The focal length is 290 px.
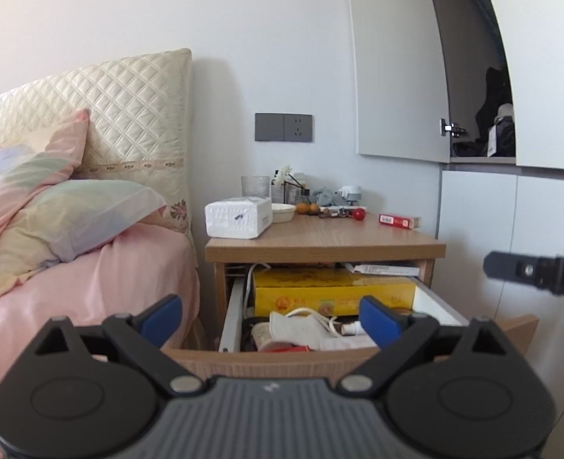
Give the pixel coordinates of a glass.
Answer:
(255, 186)

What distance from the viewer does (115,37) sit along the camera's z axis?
0.70 m

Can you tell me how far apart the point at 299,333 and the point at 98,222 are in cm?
36.0

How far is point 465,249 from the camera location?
77.7cm

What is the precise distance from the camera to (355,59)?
78.3 cm

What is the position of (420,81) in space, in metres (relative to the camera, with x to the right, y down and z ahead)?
(0.471, -0.499, 0.806)

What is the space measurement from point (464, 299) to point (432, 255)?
482 mm

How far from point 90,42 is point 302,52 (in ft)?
2.44

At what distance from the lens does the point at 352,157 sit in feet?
2.85

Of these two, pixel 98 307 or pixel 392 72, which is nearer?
pixel 98 307

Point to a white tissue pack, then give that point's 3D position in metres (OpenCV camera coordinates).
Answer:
(238,218), at (-0.070, -0.018, 0.459)

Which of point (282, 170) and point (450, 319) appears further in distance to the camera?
point (282, 170)

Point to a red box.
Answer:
(400, 221)

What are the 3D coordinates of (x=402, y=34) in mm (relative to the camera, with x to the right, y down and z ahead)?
(418, -666, 767)

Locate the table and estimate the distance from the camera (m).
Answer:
[325,240], 0.465 m

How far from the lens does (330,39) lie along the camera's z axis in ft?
2.56

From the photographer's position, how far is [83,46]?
68.1 centimetres

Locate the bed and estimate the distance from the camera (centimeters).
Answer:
(80, 284), 29.3 centimeters

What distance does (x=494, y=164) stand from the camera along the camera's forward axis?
646 millimetres

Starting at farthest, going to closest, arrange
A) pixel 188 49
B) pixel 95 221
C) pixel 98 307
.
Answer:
pixel 188 49
pixel 95 221
pixel 98 307

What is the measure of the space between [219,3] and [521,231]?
43.54 inches

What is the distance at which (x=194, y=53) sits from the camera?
0.75 metres
